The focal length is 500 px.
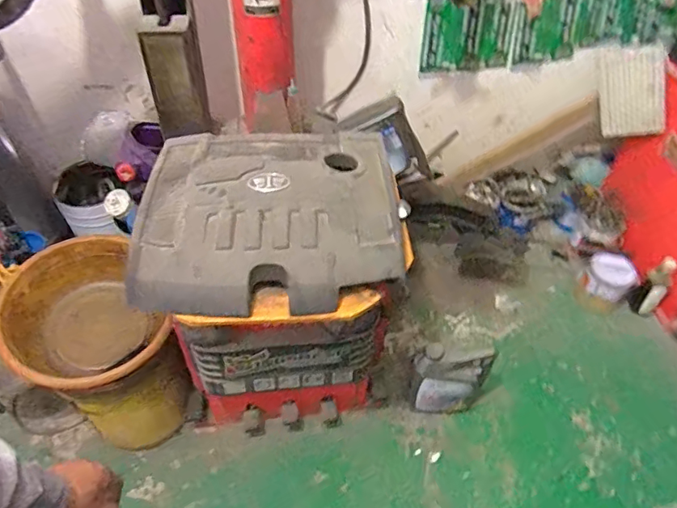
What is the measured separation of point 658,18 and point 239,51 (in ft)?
4.684

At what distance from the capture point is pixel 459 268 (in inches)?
71.67

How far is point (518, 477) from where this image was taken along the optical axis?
142.7cm

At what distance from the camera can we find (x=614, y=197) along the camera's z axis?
197.1 centimetres

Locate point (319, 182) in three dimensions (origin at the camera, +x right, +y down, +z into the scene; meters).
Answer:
(-0.038, -0.145, 1.016)

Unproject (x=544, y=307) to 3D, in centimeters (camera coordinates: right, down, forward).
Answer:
(73.9, 19.3, 179.5)

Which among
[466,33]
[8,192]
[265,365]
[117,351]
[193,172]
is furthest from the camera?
[466,33]

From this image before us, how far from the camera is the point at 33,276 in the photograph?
48.99 inches

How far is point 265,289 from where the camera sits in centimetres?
90.9

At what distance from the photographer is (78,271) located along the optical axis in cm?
131.2

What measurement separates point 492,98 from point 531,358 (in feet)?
3.171

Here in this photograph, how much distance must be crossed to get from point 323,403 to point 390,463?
0.250 meters

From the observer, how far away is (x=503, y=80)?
6.050 ft

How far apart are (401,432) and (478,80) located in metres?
1.269

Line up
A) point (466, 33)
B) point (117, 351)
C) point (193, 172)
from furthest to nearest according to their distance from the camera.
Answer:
point (466, 33)
point (117, 351)
point (193, 172)

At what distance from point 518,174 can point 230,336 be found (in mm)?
1463

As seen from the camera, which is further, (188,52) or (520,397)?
(520,397)

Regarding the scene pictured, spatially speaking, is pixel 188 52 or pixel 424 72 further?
pixel 424 72

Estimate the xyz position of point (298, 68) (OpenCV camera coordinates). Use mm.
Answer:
(-143, -671, 1810)

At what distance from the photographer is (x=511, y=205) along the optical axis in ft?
6.594

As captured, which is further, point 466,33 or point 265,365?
point 466,33

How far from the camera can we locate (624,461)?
1473 mm

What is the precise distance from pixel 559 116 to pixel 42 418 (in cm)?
200.2
